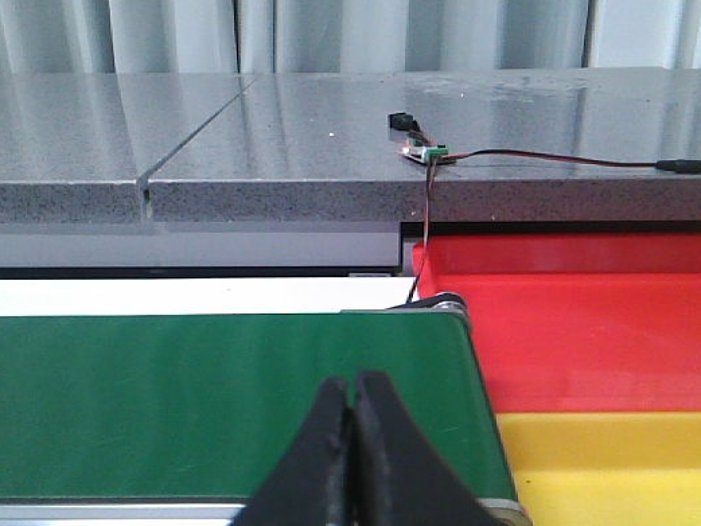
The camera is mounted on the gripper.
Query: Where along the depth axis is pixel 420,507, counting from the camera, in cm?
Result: 7.4 cm.
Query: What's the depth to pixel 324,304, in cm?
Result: 56.7 cm.
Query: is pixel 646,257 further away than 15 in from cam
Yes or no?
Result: Yes.
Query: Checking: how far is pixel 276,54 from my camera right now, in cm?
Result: 115.0 cm.
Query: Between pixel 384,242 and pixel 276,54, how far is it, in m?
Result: 0.668 m.
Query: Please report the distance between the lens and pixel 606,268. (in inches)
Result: 23.3 in.
